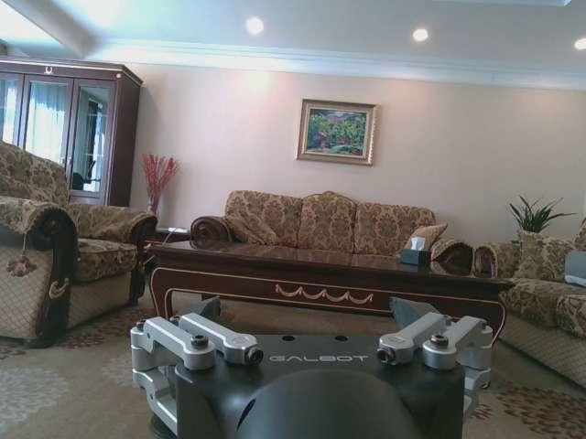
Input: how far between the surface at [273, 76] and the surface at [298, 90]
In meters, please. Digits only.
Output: 0.30
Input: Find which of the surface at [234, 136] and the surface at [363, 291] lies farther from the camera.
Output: surface at [234, 136]
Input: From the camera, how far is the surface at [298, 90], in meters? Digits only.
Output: 3.76
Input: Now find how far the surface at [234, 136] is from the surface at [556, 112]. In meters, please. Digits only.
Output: 3.30
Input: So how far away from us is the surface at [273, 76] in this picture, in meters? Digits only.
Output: 3.78
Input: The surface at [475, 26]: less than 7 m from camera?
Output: yep
